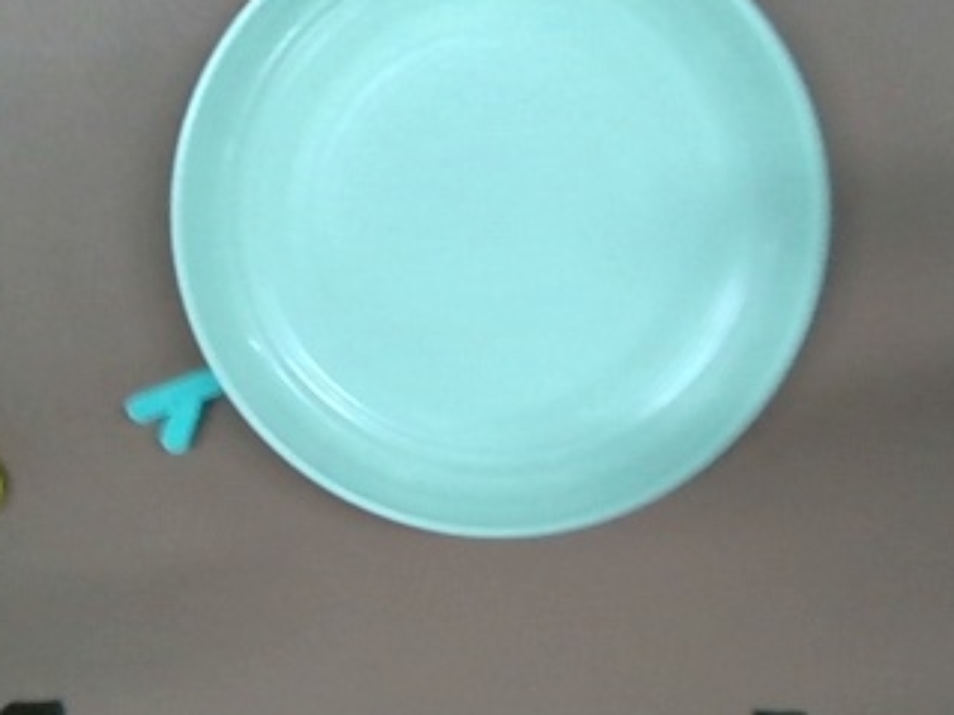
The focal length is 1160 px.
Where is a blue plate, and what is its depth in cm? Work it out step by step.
Position in the image: (497, 198)
Endpoints: (171, 212), (826, 212)
Apparent size = 826 - 171 = 655 px
Real size ~ 19.8 cm
Distance from the camera = focal length * real size / apparent size = 1160 * 19.8 / 655 = 35.1 cm
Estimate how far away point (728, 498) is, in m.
0.396
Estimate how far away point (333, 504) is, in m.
0.397
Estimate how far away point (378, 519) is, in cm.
39.8
